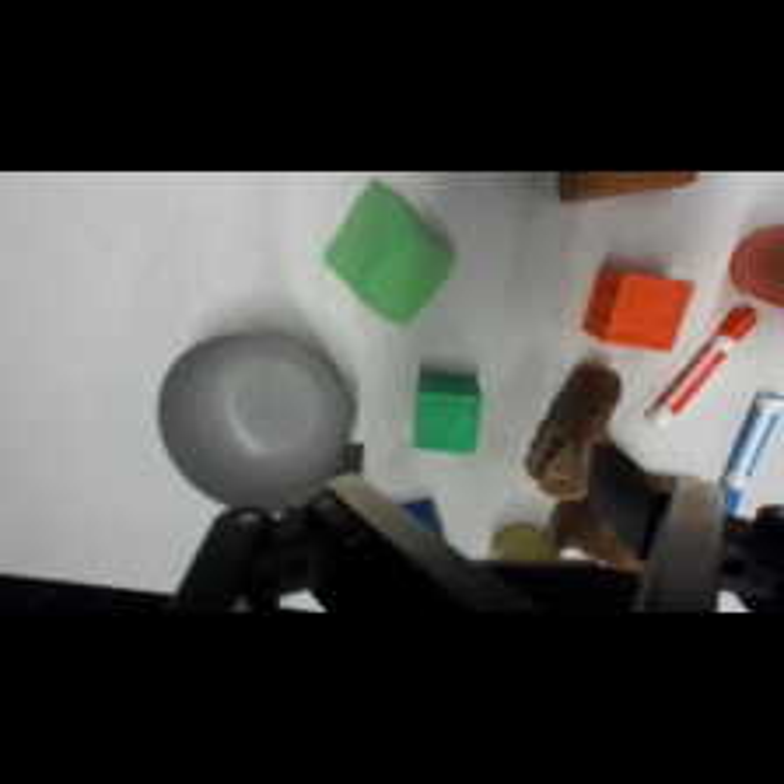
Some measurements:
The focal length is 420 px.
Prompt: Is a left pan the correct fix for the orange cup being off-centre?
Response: no

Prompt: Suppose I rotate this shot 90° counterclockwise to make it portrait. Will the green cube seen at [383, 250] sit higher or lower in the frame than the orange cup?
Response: lower

